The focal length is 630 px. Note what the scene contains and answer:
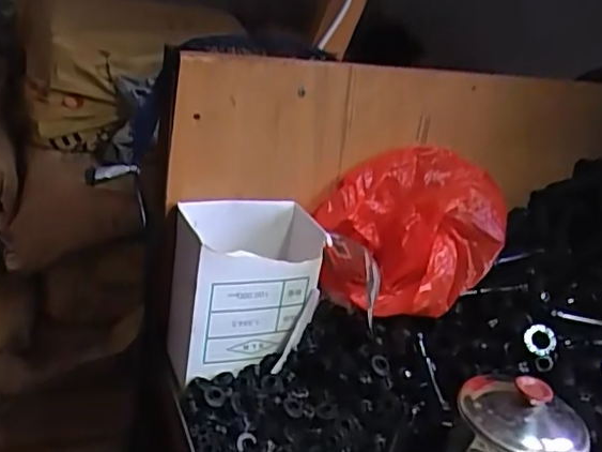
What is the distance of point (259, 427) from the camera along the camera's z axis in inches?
20.28

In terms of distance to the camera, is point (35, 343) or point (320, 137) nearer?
point (320, 137)

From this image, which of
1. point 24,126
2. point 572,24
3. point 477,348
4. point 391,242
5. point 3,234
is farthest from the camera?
point 572,24

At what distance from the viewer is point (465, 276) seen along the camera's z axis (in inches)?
23.10

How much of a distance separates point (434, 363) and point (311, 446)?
4.85 inches

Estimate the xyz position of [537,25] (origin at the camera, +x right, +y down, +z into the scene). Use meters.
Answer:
(0.383, -0.325, 1.037)

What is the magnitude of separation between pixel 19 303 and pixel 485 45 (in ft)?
2.773

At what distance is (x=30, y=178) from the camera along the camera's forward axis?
3.339 feet

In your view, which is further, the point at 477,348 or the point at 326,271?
the point at 326,271

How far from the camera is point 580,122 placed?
2.656 feet

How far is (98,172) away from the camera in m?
0.521

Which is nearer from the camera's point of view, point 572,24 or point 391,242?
point 391,242

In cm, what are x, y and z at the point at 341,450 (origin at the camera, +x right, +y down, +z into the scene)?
(3.2, 17.7, 49.9)

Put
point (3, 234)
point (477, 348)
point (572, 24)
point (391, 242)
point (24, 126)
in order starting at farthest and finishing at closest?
point (572, 24)
point (24, 126)
point (3, 234)
point (391, 242)
point (477, 348)

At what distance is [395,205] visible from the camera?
0.620m

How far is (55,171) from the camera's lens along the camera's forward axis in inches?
39.98

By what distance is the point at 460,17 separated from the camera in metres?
0.894

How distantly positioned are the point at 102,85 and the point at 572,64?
833mm

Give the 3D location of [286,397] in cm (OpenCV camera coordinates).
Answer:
(-1.3, 14.8, 54.1)

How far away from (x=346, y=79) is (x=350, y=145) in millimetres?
77

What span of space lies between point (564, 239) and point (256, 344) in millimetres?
351

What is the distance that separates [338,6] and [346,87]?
73 millimetres

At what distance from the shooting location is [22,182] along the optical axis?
100.0 centimetres
